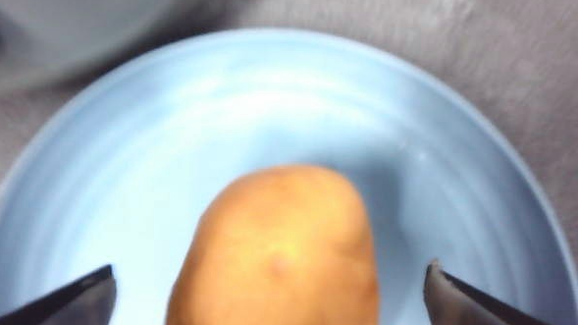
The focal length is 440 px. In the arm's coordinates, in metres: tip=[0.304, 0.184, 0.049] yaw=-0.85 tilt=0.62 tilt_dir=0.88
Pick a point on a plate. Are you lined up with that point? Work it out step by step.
Plate: pixel (245, 104)
Spot straight below the gripper: (271, 276)
Gap right in the image ≈ -0.013 m
Gap up in the image ≈ 0.066 m
Image right, in the arm's axes = (cos(yaw), sin(yaw)) = (cos(-0.85), sin(-0.85)) = (0.660, -0.751)
Image up, in the arm's axes = (-sin(yaw), cos(yaw)) = (0.751, 0.660)
Move = gap right · image right + gap up · image up = -0.013 · (0.660, -0.751) + 0.066 · (0.751, 0.660) = (0.041, 0.053) m
Target = tip + move = (0.304, 0.184) + (0.041, 0.053) = (0.345, 0.237) m
Length of the move = √(0.041² + 0.053²) = 0.067 m
Lined up (within 0.02 m)? 0.067 ≥ 0.02, so no
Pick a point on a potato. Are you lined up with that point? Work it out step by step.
Potato: pixel (279, 282)
Spot straight below the gripper: (271, 276)
Gap right in the image ≈ 0.004 m
Gap up in the image ≈ -0.003 m
Image right, in the arm's axes = (cos(yaw), sin(yaw)) = (cos(-0.85), sin(-0.85)) = (0.660, -0.751)
Image up, in the arm's axes = (-sin(yaw), cos(yaw)) = (0.751, 0.660)
Move = gap right · image right + gap up · image up = 0.004 · (0.660, -0.751) + (-0.003) · (0.751, 0.660) = (0.000, -0.005) m
Target = tip + move = (0.304, 0.184) + (0.000, -0.005) = (0.304, 0.179) m
Length of the move = √(0.000² + (-0.005)²) = 0.005 m
Lined up (within 0.02 m)? 0.005 < 0.02, so yes
